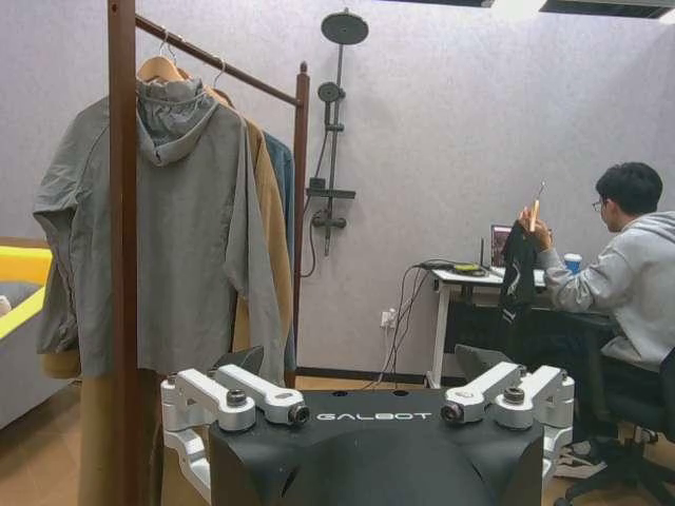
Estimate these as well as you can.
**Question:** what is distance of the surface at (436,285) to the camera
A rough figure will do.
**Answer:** approximately 2.2 m

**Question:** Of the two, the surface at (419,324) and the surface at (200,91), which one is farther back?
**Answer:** the surface at (419,324)

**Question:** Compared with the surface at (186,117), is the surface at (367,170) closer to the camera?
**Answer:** no

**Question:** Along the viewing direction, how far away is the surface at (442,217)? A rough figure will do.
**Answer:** approximately 2.4 m

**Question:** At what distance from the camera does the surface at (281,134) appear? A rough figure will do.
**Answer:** approximately 2.3 m

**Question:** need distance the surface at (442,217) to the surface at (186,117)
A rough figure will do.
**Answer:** approximately 1.8 m

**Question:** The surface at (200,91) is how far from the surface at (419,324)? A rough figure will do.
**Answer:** approximately 1.9 m

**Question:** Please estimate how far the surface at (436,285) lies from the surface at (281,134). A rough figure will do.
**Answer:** approximately 1.2 m

